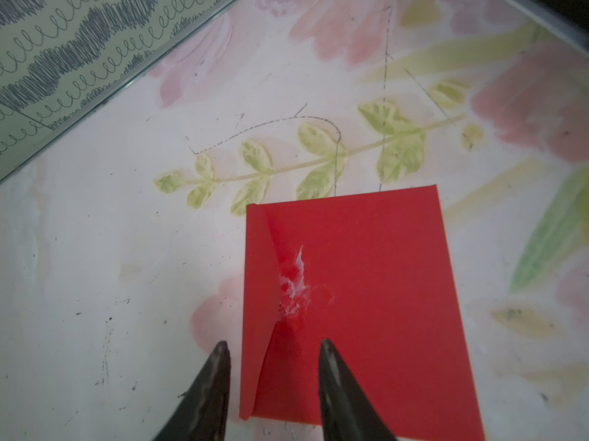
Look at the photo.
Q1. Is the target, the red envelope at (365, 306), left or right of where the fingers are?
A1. right

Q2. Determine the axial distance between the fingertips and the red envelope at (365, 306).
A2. 3.2 centimeters

